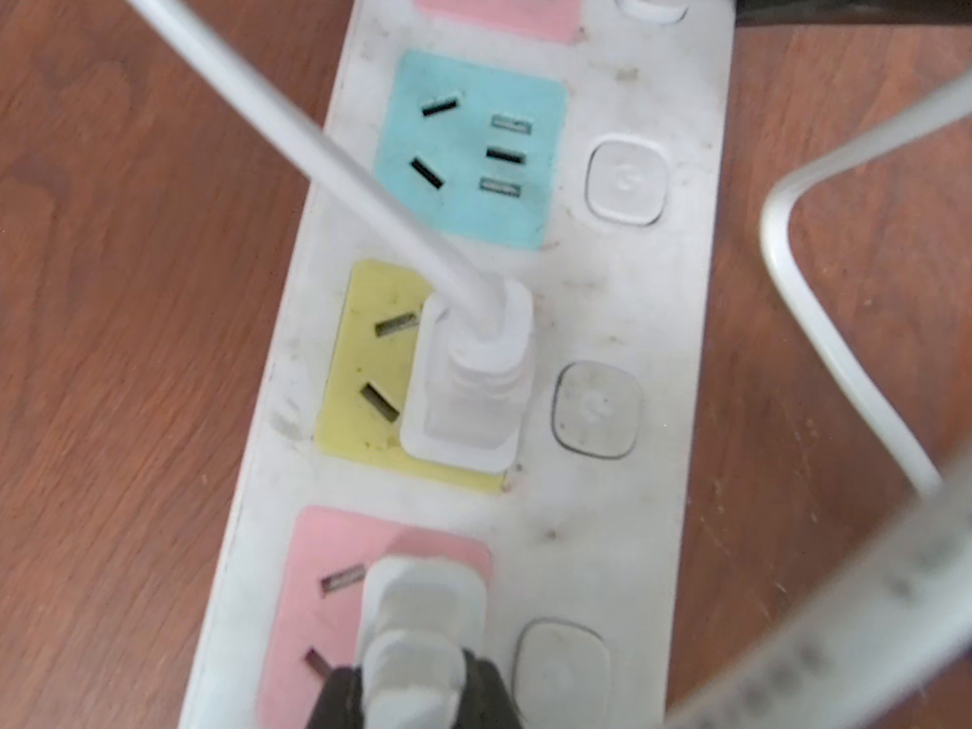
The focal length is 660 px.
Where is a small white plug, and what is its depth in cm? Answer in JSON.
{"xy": [418, 587], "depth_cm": 10.0}
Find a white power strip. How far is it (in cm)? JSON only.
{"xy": [581, 529], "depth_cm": 10.9}
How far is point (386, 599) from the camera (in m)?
0.098
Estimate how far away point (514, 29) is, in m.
0.128
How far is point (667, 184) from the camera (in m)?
0.123
